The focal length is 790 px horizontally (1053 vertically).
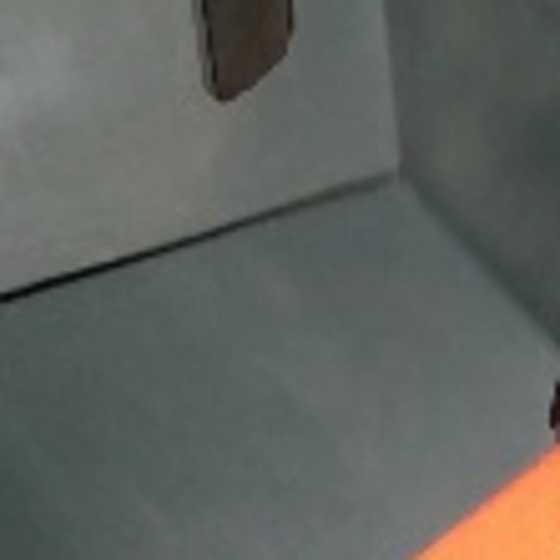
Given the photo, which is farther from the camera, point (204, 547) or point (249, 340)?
point (249, 340)

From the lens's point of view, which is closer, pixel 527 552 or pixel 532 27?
pixel 527 552

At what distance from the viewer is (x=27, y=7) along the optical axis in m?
0.438

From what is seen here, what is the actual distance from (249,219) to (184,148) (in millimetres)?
59

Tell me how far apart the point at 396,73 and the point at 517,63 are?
10.1 centimetres

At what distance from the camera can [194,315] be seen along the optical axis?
45.8 centimetres

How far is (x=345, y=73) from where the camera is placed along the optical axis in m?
0.596

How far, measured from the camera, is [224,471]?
0.393m

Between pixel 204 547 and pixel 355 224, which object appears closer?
pixel 204 547

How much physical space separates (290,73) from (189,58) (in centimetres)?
8.3

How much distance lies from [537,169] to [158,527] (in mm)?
341

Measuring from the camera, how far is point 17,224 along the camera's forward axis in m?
0.422

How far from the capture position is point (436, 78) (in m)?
0.607

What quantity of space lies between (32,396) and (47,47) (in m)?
0.146

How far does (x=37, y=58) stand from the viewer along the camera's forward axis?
0.438m

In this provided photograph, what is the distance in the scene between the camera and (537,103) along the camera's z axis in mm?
557

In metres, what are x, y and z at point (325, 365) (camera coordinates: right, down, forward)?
(0.027, 0.038, 0.465)

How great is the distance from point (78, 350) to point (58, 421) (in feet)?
0.131

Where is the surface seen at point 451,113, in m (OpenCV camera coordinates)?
(0.132, -0.095, 0.600)

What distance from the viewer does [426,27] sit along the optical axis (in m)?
0.611

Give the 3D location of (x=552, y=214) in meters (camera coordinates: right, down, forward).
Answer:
(0.195, -0.035, 0.550)

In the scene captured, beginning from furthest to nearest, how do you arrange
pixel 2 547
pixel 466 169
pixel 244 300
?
pixel 466 169, pixel 244 300, pixel 2 547

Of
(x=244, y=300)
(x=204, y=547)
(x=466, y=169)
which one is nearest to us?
(x=204, y=547)
